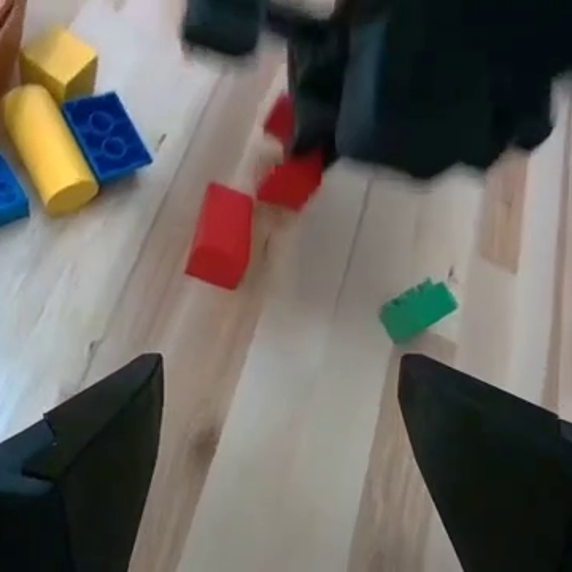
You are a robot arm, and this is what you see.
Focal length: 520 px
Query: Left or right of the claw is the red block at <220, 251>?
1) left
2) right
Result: 1
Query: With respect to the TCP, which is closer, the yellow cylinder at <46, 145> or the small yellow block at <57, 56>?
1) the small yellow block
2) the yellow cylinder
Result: 2
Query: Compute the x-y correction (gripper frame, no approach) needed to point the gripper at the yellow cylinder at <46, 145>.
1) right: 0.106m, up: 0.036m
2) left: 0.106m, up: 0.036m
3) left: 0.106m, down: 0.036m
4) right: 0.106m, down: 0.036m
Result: 2
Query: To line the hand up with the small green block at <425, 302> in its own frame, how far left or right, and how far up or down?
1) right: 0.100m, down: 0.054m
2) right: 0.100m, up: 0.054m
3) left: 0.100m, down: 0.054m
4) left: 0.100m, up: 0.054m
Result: 1
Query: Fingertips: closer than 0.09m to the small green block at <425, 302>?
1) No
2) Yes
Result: 1
